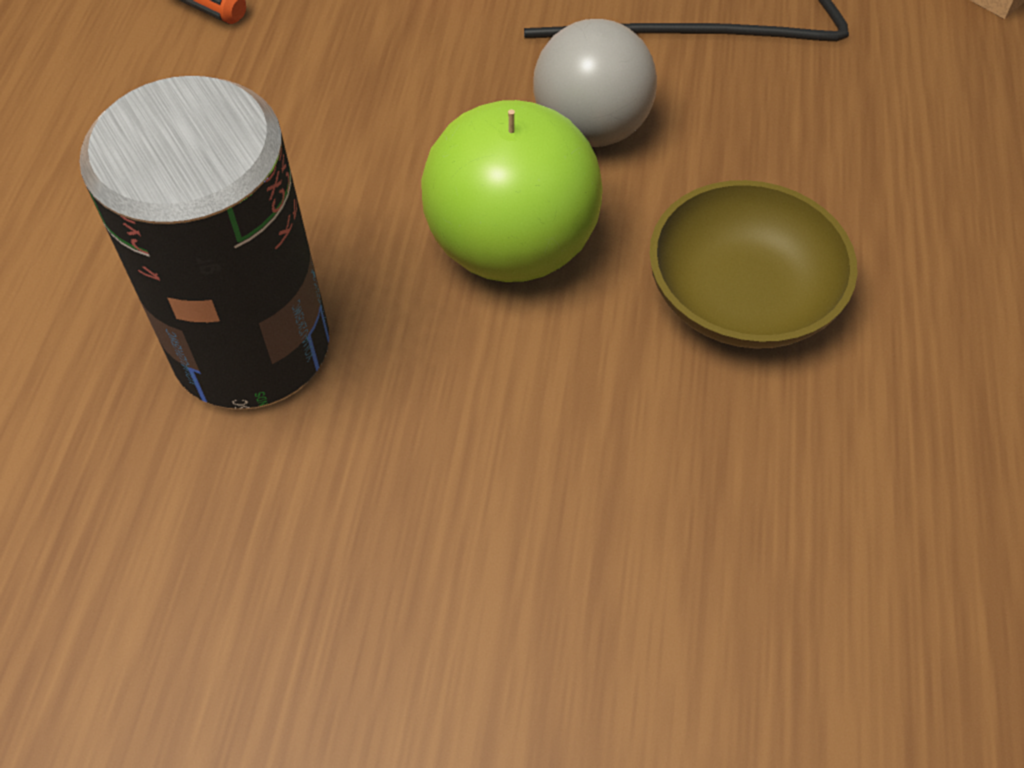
the can @ (211, 236) camera distance: 14.3 inches
the bowl @ (752, 263) camera distance: 19.2 inches
the ball @ (597, 79) camera distance: 19.2 inches
pixel (816, 37) camera distance: 22.4 inches
pixel (300, 245) camera distance: 16.0 inches
pixel (921, 289) camera distance: 19.1 inches
pixel (177, 161)/pixel (694, 80) farther from lens: Pixel (694, 80)
